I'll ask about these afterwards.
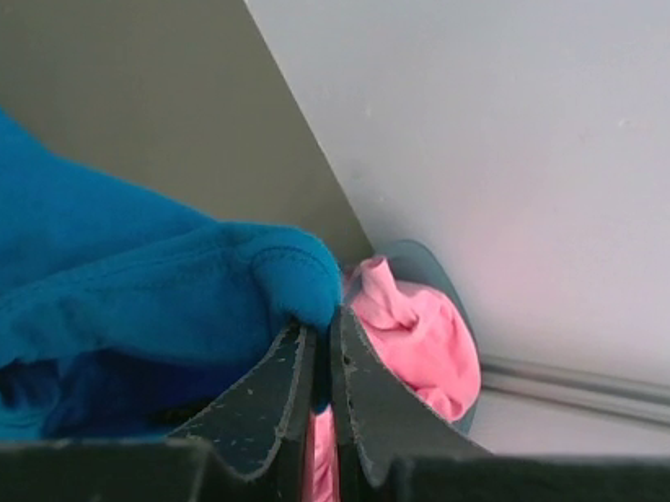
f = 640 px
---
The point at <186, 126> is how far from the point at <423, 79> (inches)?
6.8 inches
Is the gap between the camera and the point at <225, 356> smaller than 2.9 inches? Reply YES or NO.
NO
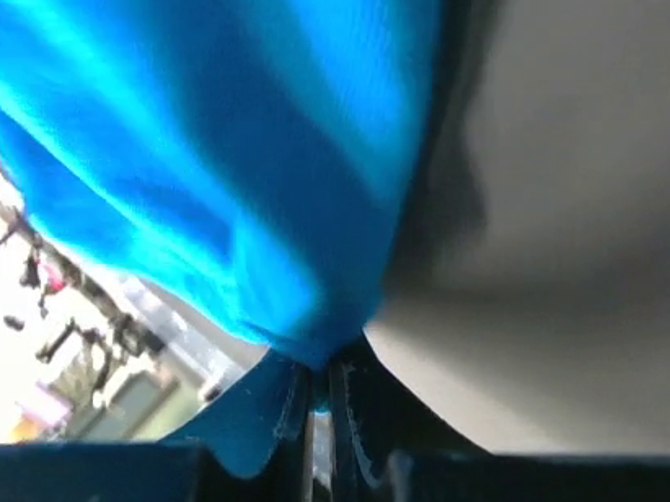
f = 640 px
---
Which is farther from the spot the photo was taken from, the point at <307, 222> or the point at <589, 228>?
The point at <307, 222>
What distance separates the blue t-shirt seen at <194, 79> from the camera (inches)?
3.7 inches
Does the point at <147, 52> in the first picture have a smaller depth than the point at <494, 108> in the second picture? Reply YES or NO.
NO
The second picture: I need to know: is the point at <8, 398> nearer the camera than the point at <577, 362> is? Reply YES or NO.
NO
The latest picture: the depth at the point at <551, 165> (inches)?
2.6 inches
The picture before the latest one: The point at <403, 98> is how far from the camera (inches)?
19.1 inches
